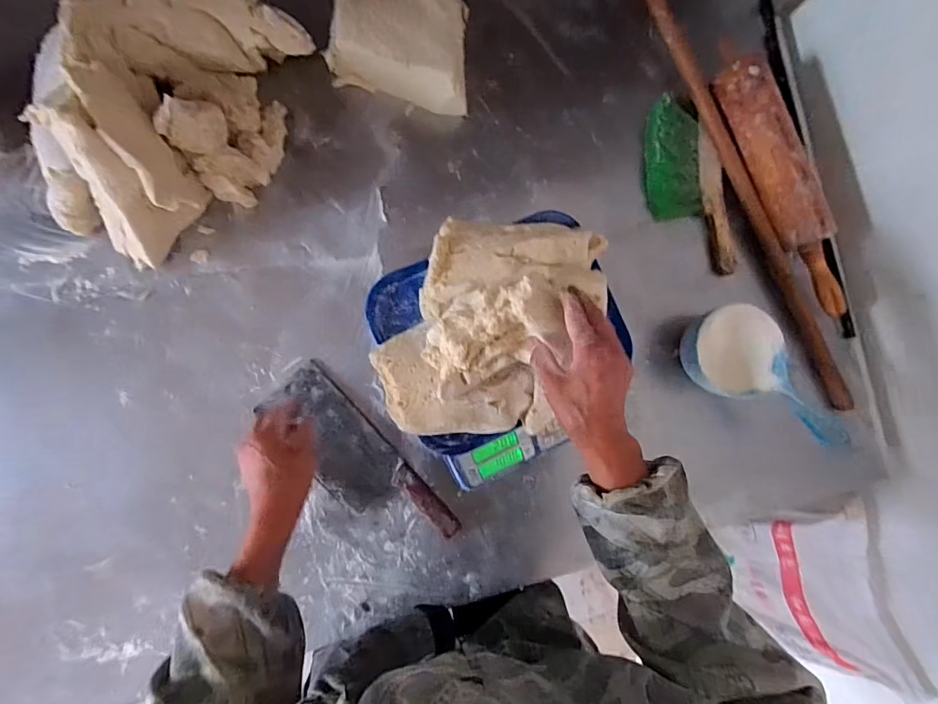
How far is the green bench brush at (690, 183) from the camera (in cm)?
71.5
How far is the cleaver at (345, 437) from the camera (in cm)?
65.1
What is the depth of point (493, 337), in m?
0.462
